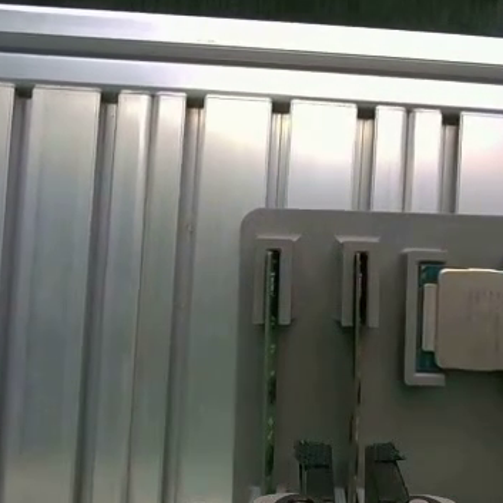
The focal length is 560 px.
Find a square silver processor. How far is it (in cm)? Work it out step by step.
Position in the image: (479, 301)
Edges: (480, 270), (480, 371)
Size in the image = 371 - 270 = 101 px
Real size ≈ 4.3 cm
Depth = focal length × real size / size in the image = 560 × 4.3 / 101 = 23.8 cm
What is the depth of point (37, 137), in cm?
25.7
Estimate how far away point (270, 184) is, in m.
0.264
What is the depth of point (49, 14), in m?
0.259
